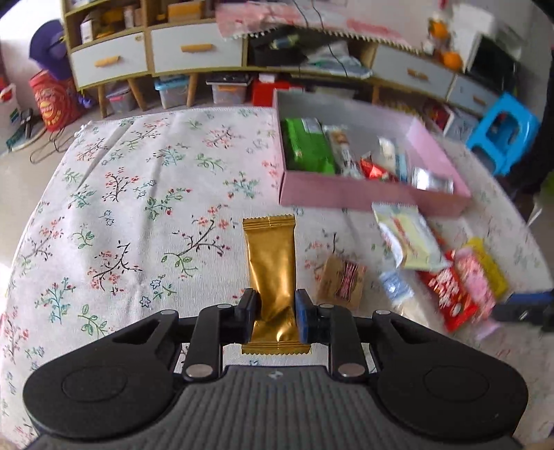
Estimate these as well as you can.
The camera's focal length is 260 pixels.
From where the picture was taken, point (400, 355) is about 63 millimeters away.
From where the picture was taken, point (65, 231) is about 212 millimeters away.
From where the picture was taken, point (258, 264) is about 160 millimeters away.
